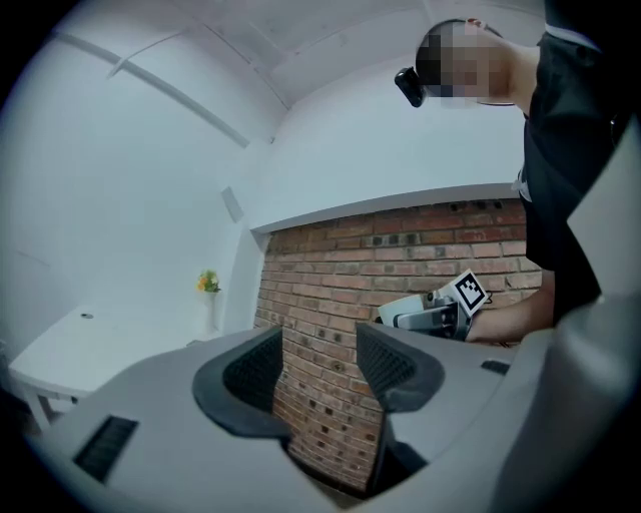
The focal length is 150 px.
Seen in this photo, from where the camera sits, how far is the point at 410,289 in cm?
48.7

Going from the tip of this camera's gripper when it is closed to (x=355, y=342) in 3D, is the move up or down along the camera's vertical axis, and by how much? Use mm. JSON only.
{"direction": "down", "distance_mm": 285}

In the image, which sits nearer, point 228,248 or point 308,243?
point 308,243

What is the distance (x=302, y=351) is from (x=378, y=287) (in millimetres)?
457

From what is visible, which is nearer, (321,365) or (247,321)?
(321,365)

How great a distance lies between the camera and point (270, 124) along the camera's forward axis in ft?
3.70

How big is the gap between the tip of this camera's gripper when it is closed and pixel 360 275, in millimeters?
518

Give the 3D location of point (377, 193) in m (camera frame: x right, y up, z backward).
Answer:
(0.200, 0.220, -0.498)

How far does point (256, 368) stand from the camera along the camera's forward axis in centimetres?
6.4

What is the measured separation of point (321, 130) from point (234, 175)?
2.047 ft

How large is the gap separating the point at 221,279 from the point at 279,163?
86.7cm

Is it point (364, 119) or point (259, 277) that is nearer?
point (364, 119)

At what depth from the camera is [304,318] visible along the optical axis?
68.6 centimetres

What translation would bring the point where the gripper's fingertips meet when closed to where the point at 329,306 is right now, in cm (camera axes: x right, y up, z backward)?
(2.7, -16.7, -53.0)

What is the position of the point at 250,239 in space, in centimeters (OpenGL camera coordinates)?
(-44.8, 10.1, -91.4)

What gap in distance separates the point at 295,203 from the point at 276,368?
72.1 centimetres

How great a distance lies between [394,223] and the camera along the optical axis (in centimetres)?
58.2

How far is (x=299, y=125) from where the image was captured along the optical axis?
100.4 centimetres

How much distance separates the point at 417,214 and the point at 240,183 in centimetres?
100.2

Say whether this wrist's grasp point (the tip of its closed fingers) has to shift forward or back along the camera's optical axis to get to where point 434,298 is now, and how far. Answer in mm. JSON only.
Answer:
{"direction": "forward", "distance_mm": 140}

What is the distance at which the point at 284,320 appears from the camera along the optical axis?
0.75 metres

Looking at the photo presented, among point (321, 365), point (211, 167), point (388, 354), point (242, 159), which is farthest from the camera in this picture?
point (242, 159)

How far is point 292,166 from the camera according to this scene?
0.84 m

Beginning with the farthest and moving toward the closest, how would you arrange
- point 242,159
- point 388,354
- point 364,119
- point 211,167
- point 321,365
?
1. point 242,159
2. point 211,167
3. point 364,119
4. point 321,365
5. point 388,354

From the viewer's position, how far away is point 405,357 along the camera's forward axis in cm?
5.2

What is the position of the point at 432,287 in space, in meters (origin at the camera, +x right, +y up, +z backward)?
(0.384, -0.109, -0.448)

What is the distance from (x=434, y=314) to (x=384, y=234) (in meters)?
0.44
